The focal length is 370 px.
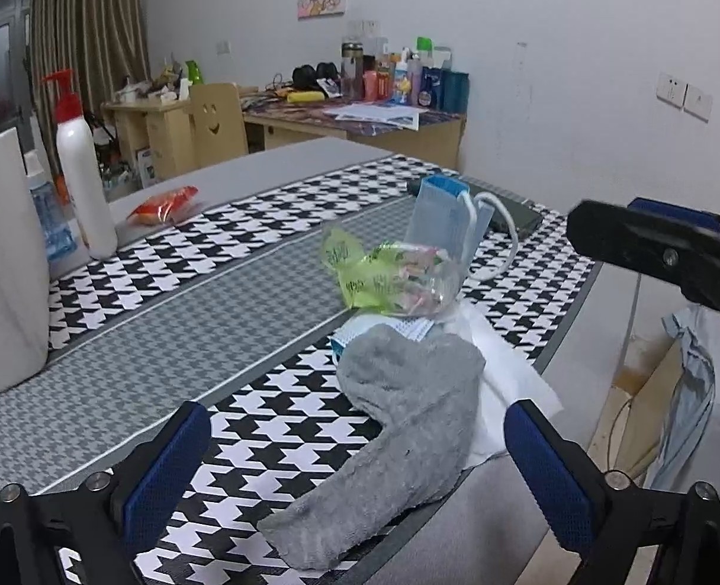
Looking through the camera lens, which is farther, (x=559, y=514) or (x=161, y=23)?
(x=161, y=23)

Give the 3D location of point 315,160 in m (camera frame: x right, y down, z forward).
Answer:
(-0.069, -0.206, 0.543)

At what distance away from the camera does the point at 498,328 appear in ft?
0.829

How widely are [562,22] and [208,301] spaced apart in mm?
1174

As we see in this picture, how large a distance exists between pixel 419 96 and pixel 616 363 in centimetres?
111.5

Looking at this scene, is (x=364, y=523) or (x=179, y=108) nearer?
(x=364, y=523)

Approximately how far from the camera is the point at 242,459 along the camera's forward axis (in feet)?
0.539

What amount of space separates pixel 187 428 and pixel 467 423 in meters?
0.118

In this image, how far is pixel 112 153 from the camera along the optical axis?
7.565 ft

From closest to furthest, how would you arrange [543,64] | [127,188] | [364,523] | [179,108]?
[364,523], [543,64], [179,108], [127,188]

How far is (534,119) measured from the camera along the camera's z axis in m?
0.957

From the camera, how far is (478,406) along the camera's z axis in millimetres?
181

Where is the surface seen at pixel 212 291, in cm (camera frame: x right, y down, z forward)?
(-11.6, -0.1, 27.2)

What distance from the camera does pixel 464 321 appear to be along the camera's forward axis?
0.229 m

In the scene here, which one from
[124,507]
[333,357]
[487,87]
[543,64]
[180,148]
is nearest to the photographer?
[124,507]

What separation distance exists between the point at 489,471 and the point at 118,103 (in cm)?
309.8

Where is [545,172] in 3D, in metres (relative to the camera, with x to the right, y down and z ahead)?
(0.592, -0.385, 1.017)

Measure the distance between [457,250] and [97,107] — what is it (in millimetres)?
3850

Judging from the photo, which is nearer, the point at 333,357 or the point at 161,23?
the point at 333,357

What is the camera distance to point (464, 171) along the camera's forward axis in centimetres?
121.8

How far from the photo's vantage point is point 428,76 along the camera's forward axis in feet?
3.455

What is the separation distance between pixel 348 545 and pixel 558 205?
46.55 inches

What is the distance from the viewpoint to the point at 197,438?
95mm
